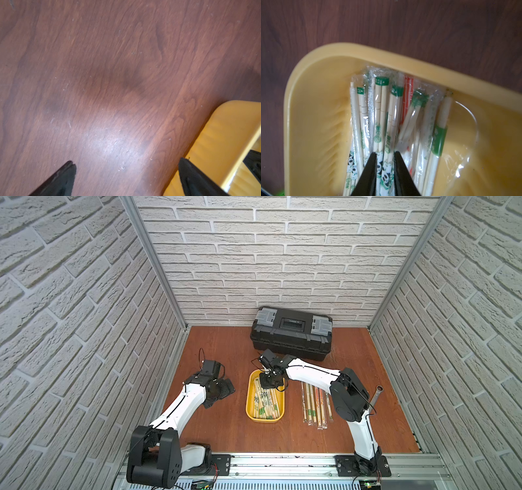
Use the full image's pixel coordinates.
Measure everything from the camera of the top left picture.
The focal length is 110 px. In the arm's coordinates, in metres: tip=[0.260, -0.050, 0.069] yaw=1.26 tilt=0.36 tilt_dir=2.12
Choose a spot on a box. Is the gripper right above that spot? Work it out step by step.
Box: pixel (228, 135)
Where the gripper would land: (119, 130)
Offset right in the picture ≈ 0.133 m
Offset up in the picture ≈ -0.002 m
Picture right, in the arm's axes = (cos(yaw), sin(yaw)) = (cos(1.26), sin(1.26)) = (0.306, 0.952)
Picture up, in the arm's axes = (-sin(yaw), cos(yaw)) = (-0.952, 0.306)
Move = offset right × picture right + offset up × picture up = 0.133 × (0.306, 0.952) + (-0.002) × (-0.952, 0.306) = (0.043, 0.126) m
Target = tip + move = (0.260, -0.050) + (0.043, 0.126) = (0.303, 0.076) m
Length of the move = √(0.043² + 0.126²) = 0.133 m
Lined up (within 0.02 m)? 0.133 ≥ 0.02, so no
